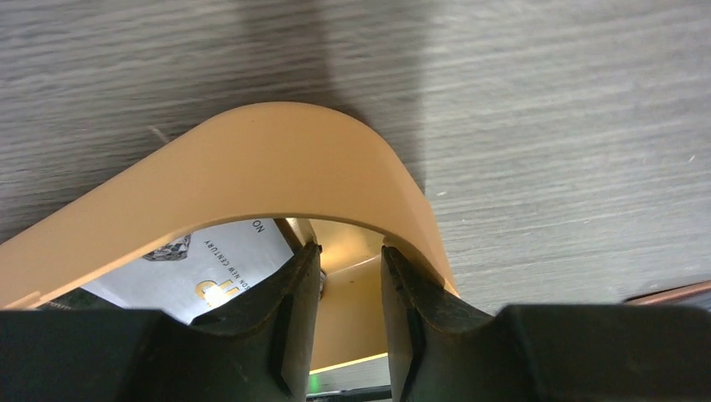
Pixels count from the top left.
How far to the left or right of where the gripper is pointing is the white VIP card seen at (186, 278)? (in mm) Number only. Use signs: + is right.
-67
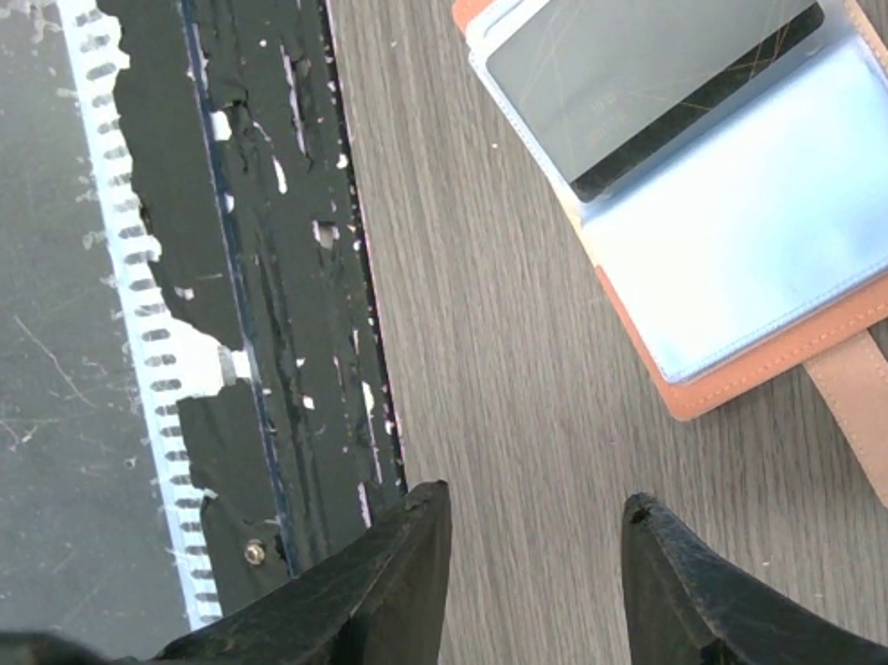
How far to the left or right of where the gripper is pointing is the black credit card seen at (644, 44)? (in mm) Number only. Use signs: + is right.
31
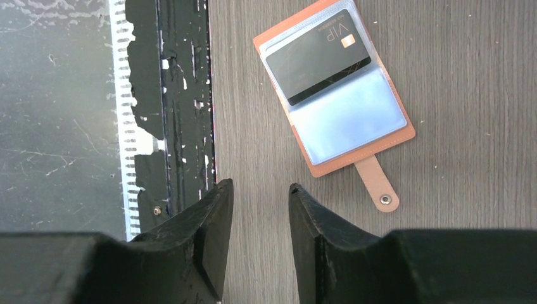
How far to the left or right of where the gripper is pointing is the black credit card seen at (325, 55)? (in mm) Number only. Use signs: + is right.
60
